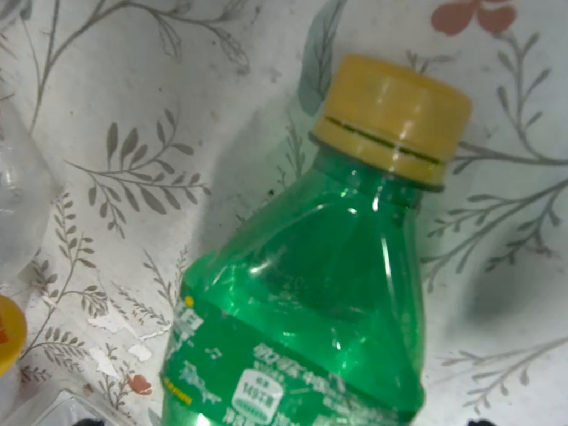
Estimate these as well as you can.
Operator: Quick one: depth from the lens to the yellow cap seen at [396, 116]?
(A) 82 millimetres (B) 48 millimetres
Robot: A
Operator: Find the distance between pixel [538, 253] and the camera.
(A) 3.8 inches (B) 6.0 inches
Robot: A
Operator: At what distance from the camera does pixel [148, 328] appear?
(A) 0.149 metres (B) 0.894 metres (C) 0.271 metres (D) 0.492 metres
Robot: A
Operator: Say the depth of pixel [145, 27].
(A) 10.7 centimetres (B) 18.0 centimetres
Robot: A
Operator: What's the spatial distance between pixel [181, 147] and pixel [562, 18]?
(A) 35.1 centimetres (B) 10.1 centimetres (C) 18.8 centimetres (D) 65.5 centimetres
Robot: B
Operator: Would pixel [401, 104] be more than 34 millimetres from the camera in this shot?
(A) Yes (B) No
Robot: A
